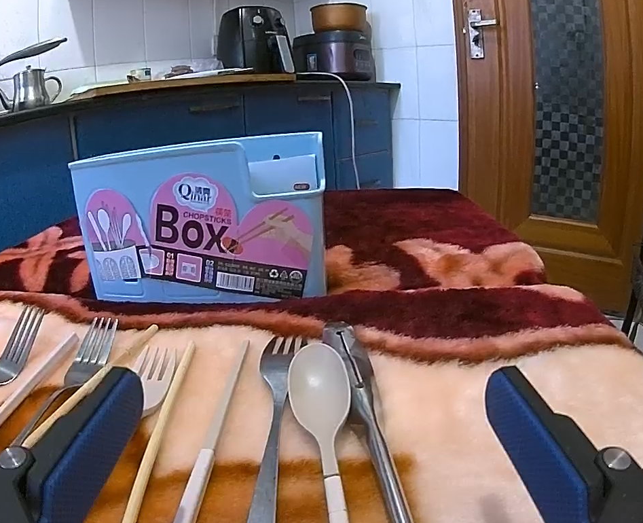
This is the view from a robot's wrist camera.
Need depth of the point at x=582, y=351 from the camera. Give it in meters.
0.197 m
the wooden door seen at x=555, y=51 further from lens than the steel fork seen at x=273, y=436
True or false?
true
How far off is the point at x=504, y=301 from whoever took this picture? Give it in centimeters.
25.8 cm
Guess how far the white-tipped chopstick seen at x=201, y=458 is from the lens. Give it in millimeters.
146 mm
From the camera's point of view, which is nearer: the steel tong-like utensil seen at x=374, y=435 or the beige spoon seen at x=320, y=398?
the steel tong-like utensil
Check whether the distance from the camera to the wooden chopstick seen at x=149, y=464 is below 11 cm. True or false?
false
